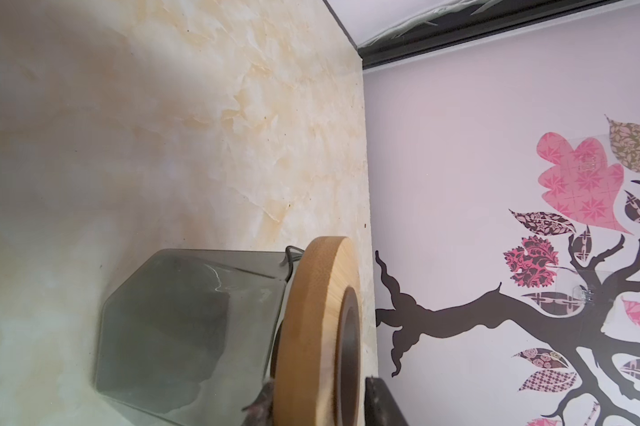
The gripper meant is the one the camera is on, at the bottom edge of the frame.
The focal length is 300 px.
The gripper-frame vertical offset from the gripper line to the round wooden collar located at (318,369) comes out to 2.4 cm up.
